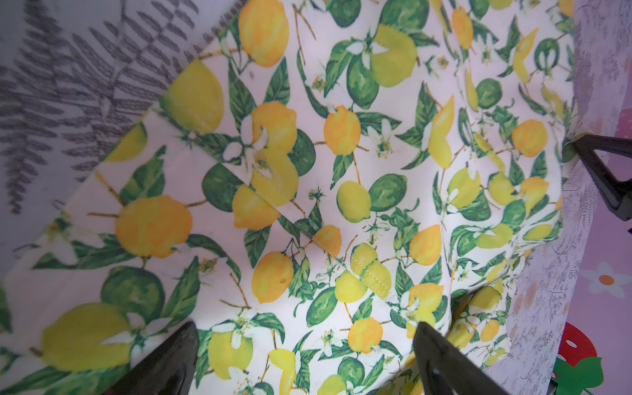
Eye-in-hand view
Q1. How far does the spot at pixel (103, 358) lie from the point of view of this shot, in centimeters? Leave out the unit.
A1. 8.0

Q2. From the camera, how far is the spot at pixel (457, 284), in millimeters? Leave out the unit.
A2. 181

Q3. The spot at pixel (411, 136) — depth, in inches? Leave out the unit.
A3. 4.7

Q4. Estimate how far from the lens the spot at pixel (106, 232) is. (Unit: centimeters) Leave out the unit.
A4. 7.6

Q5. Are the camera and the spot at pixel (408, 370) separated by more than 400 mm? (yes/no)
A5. No

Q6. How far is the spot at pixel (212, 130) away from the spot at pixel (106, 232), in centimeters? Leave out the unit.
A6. 4.9

